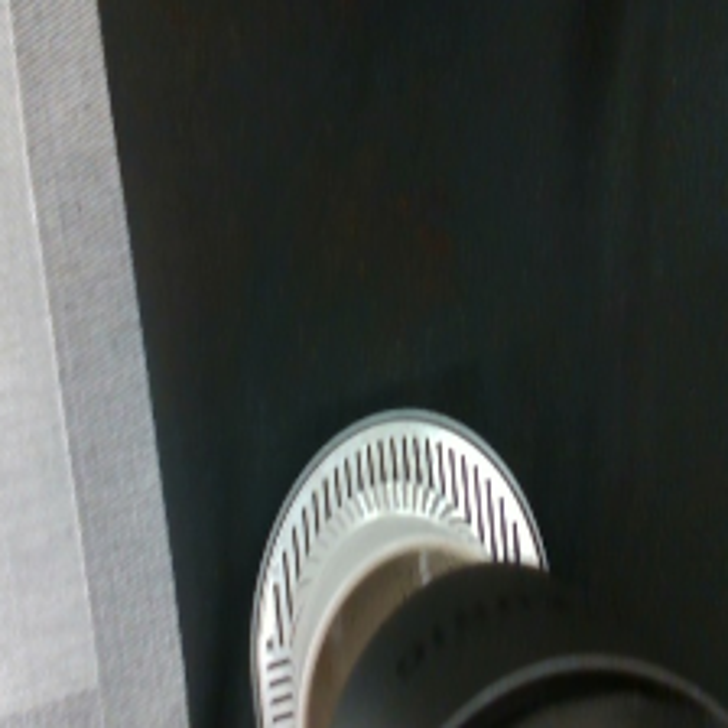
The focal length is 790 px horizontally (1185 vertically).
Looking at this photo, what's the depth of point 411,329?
around 414 millimetres

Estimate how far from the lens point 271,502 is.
around 408 millimetres

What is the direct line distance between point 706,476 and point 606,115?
around 140 millimetres

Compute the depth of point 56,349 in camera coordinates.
around 398 millimetres

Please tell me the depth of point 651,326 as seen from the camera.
around 428 millimetres

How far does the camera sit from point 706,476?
around 433 millimetres

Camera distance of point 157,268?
around 401 millimetres

